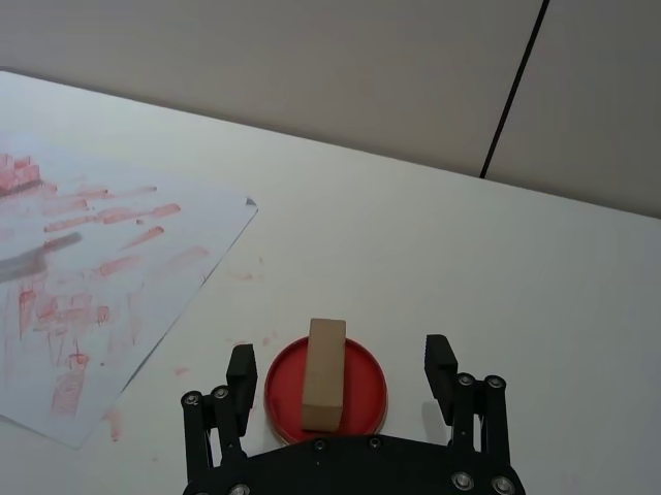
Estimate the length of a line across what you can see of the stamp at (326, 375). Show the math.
True span ≈ 1.8 cm
Edges: (304, 374), (343, 376)
Span in the image = √((343 - 304)² + (376 - 374)²) = 39 px
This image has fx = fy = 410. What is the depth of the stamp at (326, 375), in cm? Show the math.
Depth = focal length × true span / span in the image = 410 × 1.8 / 39 = 18.9 cm
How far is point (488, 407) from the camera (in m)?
0.146
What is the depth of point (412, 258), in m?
0.307
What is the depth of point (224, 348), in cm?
24.0
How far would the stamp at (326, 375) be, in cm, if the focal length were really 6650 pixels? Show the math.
Depth = focal length × true span / span in the image = 6650 × 1.8 / 39 = 306.9 cm
